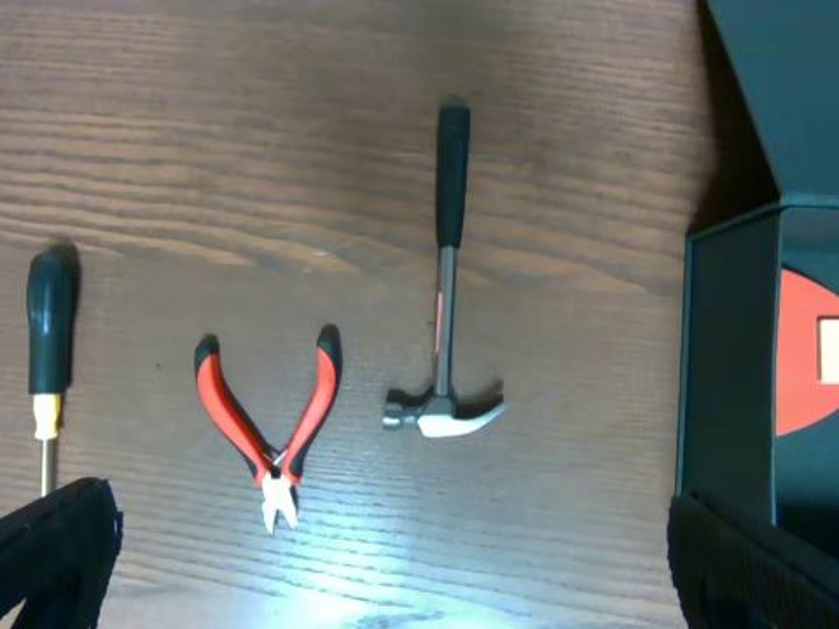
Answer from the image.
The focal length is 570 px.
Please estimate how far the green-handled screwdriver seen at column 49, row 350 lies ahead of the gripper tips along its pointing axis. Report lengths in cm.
around 19.2 cm
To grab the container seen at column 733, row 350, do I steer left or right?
right
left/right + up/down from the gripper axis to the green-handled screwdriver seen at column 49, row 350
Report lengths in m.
0.185 m to the left, 0.078 m down
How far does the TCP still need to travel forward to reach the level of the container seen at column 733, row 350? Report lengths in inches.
around 6.3 in
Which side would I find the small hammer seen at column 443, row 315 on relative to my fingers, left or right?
right
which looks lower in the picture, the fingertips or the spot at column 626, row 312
the fingertips
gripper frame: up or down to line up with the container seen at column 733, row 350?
down
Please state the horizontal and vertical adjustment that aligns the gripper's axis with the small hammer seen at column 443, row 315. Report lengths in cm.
2.7 cm to the right, 6.6 cm down
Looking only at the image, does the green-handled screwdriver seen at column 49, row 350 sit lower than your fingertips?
no
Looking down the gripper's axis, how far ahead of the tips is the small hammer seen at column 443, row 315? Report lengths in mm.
around 211 mm
